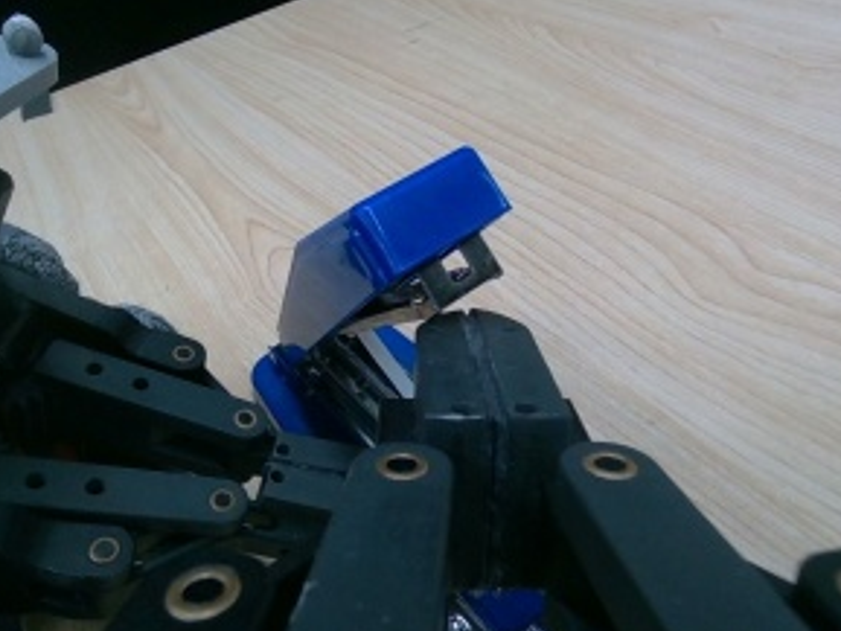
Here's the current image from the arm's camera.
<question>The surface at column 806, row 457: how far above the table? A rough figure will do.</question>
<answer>0 mm</answer>
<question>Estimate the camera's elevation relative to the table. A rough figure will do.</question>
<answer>158 mm</answer>
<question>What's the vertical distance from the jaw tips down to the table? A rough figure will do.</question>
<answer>74 mm</answer>
